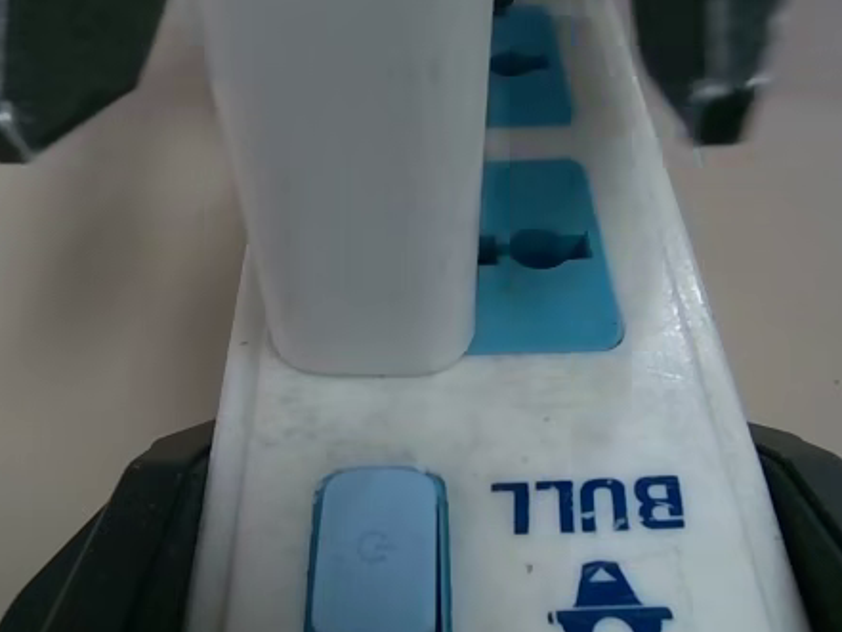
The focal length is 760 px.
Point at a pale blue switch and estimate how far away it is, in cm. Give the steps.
Pixel: (378, 571)
Edges: (308, 573), (449, 573)
Span in pixels = 449 - 308 = 141 px
Actual span ≈ 1.3 cm
Distance = focal length * actual span / span in pixels = 760 * 1.3 / 141 = 7.0 cm
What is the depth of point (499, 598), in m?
0.07
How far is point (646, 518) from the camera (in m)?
0.07
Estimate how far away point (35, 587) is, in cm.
6.5
